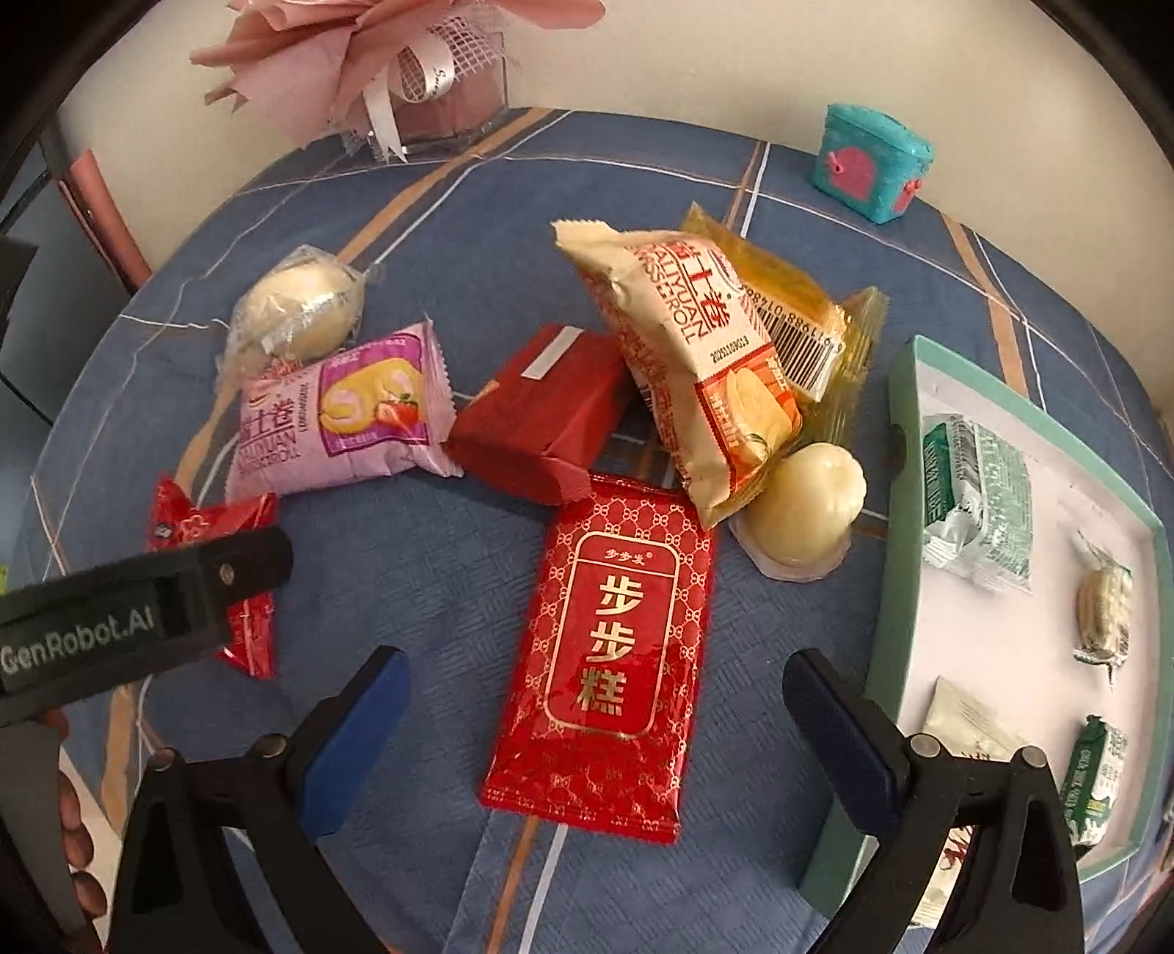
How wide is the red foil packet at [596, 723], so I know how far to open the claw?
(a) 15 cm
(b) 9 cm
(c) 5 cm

c

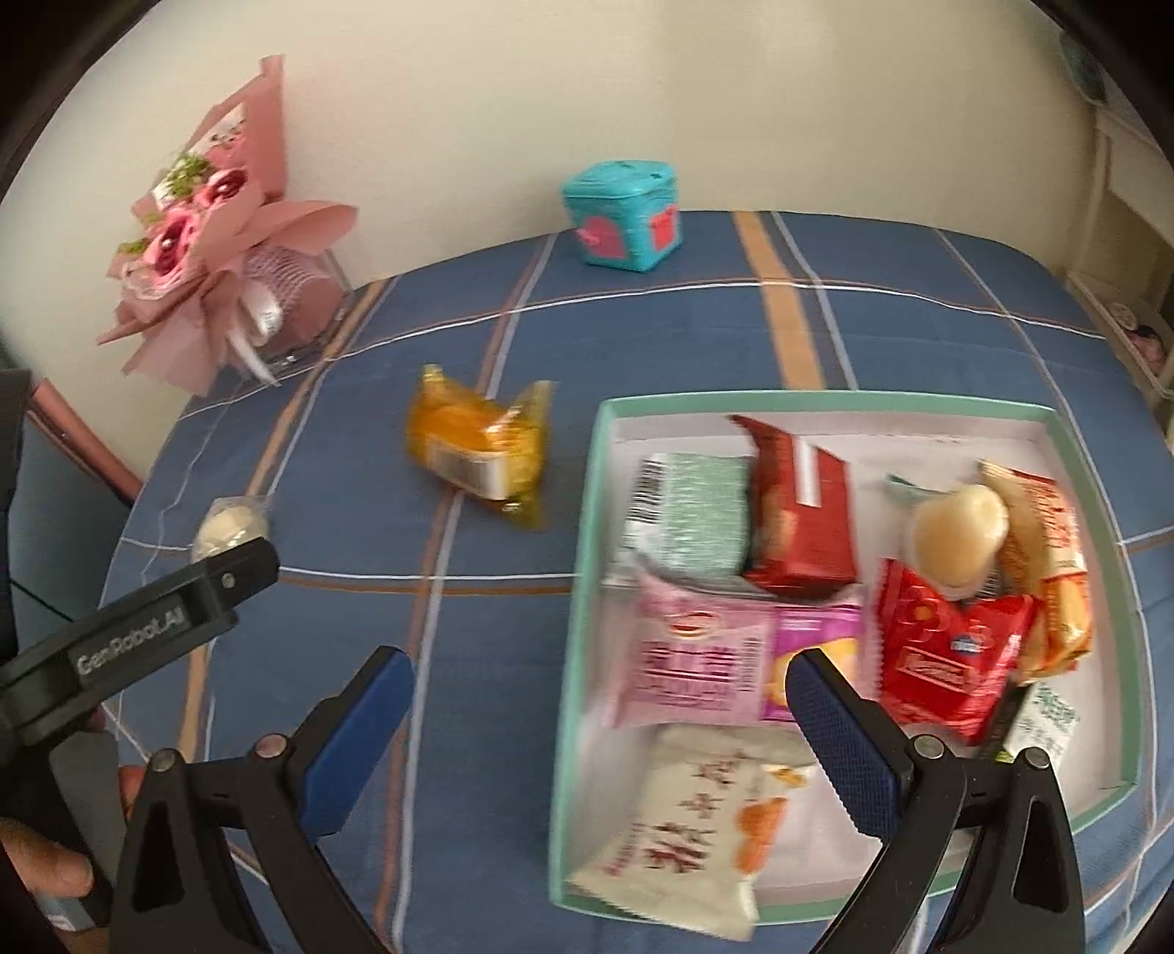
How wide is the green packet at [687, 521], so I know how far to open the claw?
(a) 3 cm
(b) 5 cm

b

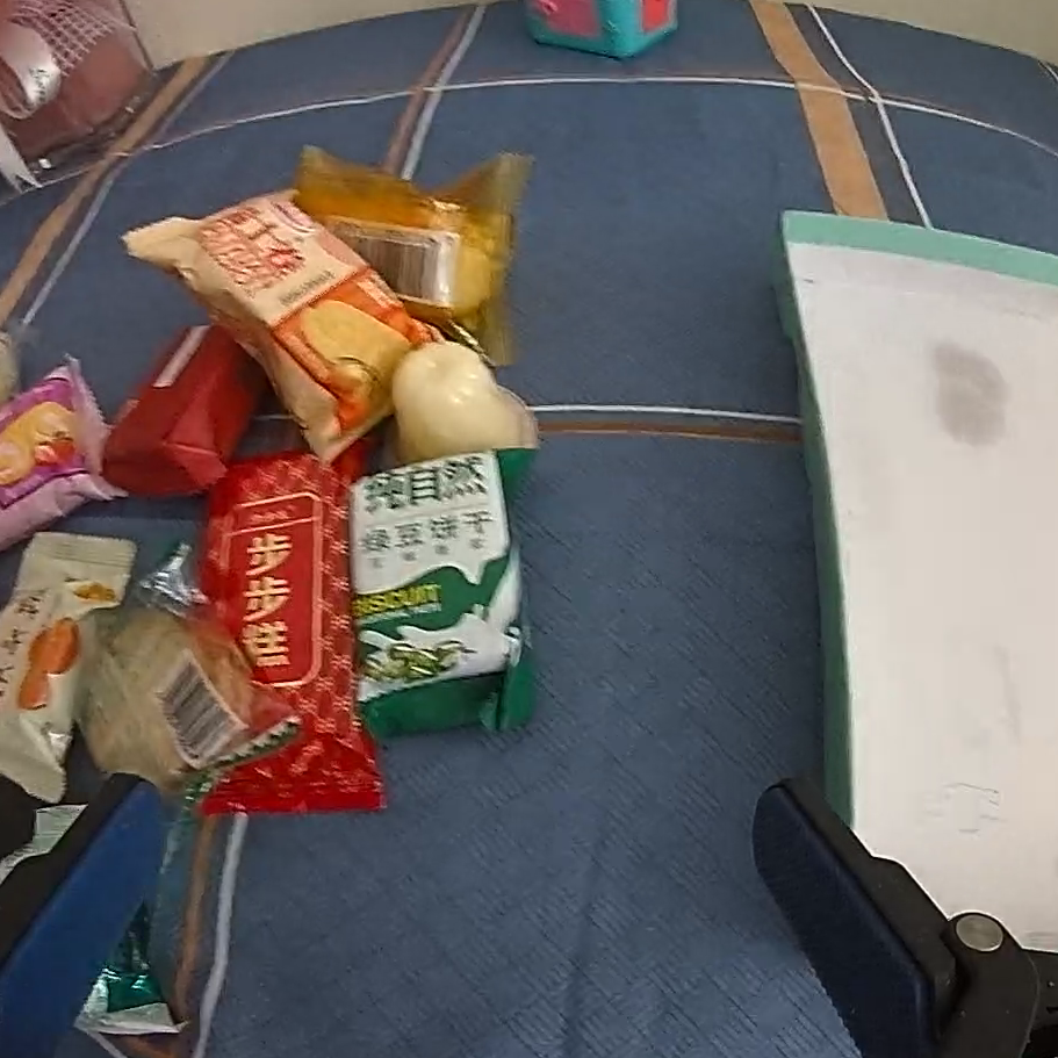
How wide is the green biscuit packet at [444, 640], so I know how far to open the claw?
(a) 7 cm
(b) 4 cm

b

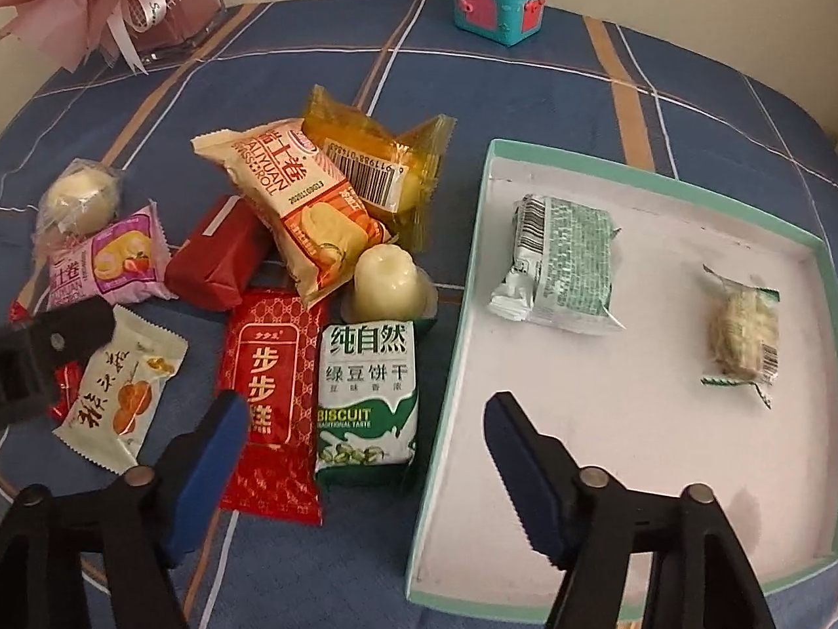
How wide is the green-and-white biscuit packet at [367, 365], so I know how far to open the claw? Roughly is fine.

4 cm

